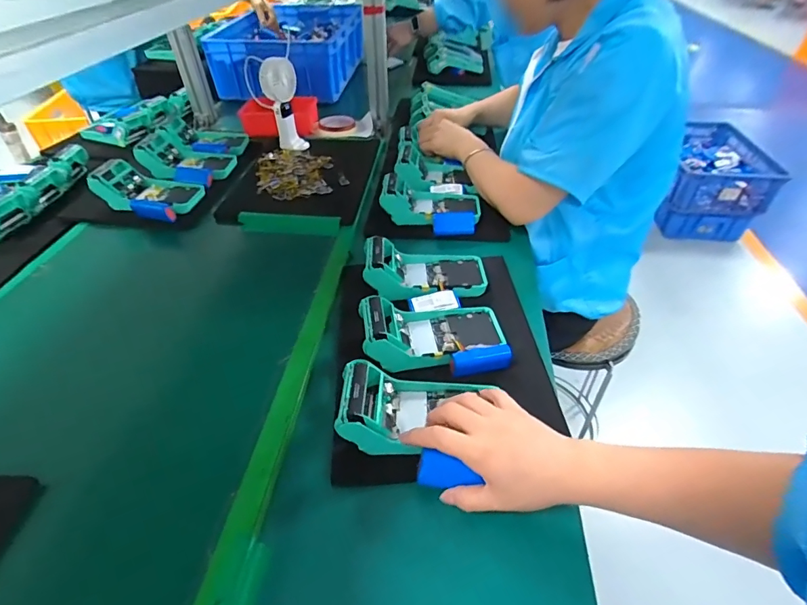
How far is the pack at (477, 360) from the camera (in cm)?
49.5
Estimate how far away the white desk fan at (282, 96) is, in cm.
90.7
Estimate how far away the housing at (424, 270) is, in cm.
60.7
